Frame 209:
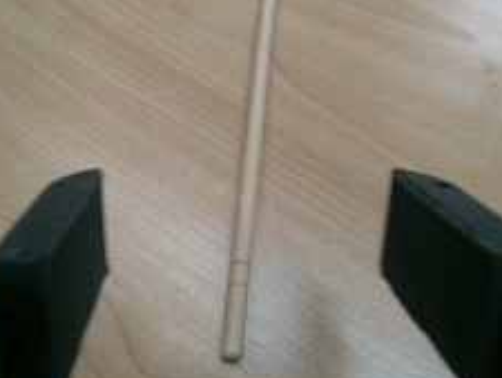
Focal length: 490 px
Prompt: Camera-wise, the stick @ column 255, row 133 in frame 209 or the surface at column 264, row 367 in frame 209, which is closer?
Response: The surface at column 264, row 367 in frame 209.

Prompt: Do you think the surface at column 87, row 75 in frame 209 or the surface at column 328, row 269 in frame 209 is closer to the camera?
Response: The surface at column 328, row 269 in frame 209.

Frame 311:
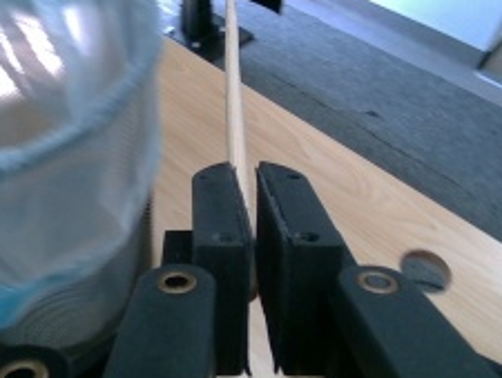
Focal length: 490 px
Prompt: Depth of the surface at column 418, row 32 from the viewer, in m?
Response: 1.814 m.

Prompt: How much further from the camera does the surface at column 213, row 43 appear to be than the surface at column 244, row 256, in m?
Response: 1.657 m.

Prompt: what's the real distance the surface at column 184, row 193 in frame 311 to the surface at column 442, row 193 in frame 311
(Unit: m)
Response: 1.047 m.

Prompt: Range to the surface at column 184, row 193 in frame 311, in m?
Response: 0.533 m.

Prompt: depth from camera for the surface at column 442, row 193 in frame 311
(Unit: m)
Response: 1.392 m.

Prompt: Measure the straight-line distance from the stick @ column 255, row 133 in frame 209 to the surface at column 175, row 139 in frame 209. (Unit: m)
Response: 0.025 m.

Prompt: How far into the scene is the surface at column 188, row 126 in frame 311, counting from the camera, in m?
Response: 0.603 m.

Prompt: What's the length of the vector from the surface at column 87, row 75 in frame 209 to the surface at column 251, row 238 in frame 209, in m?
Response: 0.081 m.

